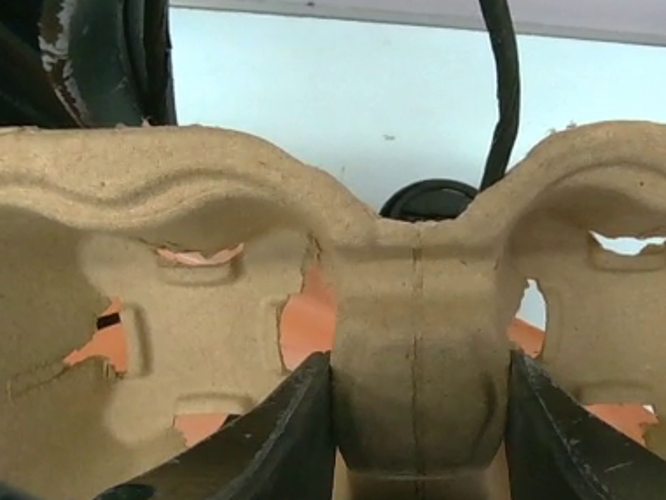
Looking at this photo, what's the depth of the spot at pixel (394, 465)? The distance from the camera to the spot at pixel (394, 465) is 13.5cm.
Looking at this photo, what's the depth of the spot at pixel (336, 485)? The distance from the camera to the spot at pixel (336, 485) is 14.1cm.
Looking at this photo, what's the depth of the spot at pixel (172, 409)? The distance from the camera to the spot at pixel (172, 409) is 16.8cm.
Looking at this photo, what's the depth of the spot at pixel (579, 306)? The distance from the camera to the spot at pixel (579, 306) is 14.9cm.
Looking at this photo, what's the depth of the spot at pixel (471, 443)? The distance from the camera to the spot at pixel (471, 443) is 13.3cm.
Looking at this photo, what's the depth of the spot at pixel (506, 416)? The distance from the camera to the spot at pixel (506, 416) is 12.9cm.
